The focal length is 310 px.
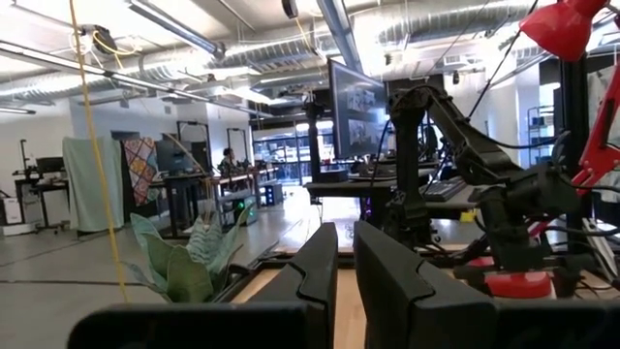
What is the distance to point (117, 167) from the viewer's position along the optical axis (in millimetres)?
5218

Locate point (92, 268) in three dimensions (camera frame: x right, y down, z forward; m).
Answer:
(-2.523, 1.033, 3.563)

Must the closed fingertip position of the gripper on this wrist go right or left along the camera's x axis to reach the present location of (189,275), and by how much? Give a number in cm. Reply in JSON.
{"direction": "left", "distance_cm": 15.7}

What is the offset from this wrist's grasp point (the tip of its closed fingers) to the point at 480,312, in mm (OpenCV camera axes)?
(10, -3, -72)

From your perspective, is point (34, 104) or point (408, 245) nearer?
point (408, 245)

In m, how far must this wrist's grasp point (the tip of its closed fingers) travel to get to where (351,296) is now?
0.551

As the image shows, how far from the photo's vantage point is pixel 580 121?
617 millimetres

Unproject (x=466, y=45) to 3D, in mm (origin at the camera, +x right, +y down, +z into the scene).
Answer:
(2425, -2092, 4912)

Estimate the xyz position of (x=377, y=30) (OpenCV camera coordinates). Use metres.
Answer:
(0.812, -1.849, 3.925)

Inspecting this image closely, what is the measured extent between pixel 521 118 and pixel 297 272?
609.7 cm

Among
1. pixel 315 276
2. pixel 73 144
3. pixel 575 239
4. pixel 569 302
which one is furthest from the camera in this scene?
pixel 73 144

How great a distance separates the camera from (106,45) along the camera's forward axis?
4.039 metres

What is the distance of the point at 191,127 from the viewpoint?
5.283 m

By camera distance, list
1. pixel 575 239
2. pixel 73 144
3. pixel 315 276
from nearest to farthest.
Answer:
pixel 315 276, pixel 575 239, pixel 73 144

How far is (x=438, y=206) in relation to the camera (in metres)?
1.122

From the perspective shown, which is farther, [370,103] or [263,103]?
[263,103]

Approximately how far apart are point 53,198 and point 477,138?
6569 mm

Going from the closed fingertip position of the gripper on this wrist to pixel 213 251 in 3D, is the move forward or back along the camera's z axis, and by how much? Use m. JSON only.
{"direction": "forward", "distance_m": 0.322}

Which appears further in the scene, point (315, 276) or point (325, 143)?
point (325, 143)

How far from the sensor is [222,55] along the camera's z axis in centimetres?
451.7

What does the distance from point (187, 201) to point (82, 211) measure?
189.2 cm

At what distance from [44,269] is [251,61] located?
12.196 ft

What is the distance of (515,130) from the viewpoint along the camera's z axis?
5103 mm

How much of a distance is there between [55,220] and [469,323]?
681.7 centimetres

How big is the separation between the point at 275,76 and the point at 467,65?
3.199 meters

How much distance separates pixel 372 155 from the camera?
5.374 ft

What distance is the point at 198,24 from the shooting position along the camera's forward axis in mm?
4075
